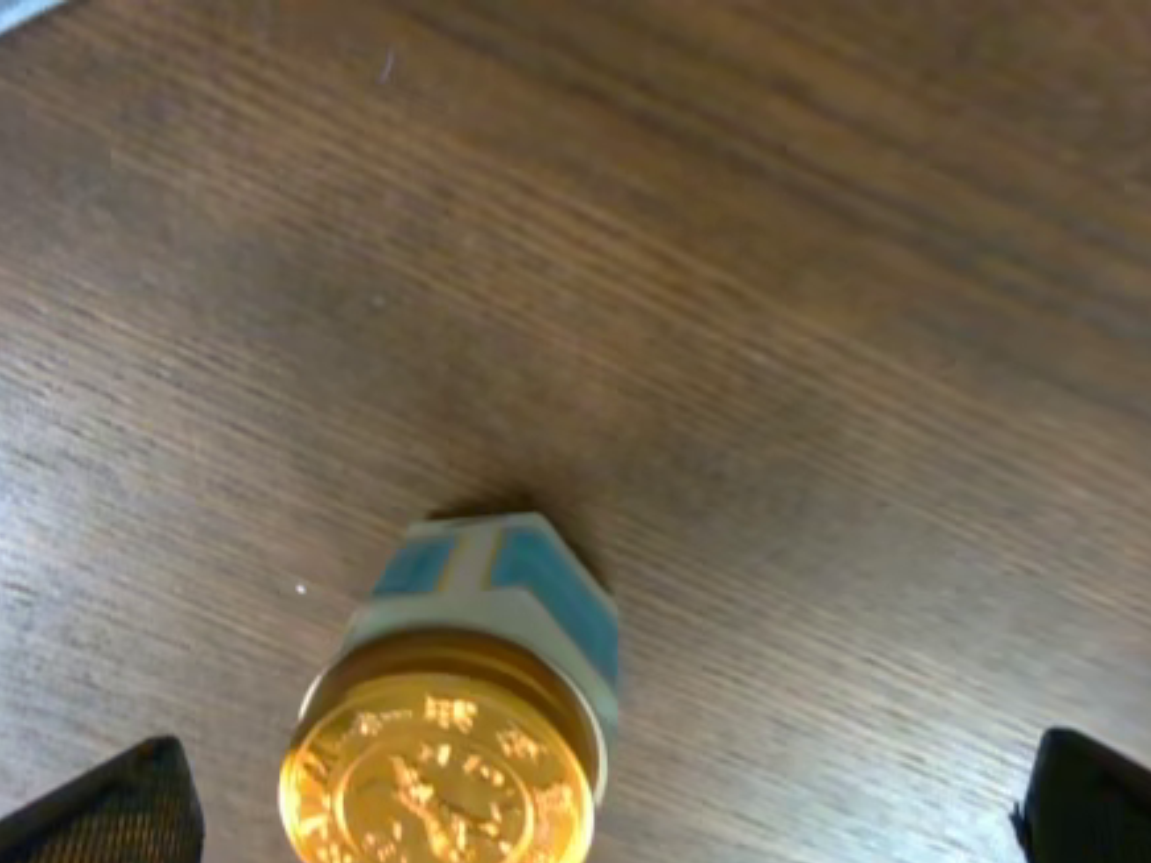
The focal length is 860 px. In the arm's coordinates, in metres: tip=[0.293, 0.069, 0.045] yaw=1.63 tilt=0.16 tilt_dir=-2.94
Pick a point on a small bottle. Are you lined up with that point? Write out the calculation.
Small bottle: pixel (444, 761)
Where the gripper would land: (614, 709)
Offset right in the image ≈ -0.020 m
Offset up in the image ≈ -0.001 m
Image right, in the arm's axes = (cos(yaw), sin(yaw)) = (cos(1.63), sin(1.63)) = (-0.059, 0.998)
Image up, in the arm's axes = (-sin(yaw), cos(yaw)) = (-0.998, -0.059)
Move = offset right · image right + offset up · image up = -0.020 · (-0.059, 0.998) + (-0.001) · (-0.998, -0.059) = (0.002, -0.020) m
Target = tip + move = (0.293, 0.069) + (0.002, -0.020) = (0.295, 0.049) m
Length of the move = √(0.002² + (-0.020)²) = 0.02010 m
Lined up (within 0.02 m)? 0.02010 ≥ 0.02, so no
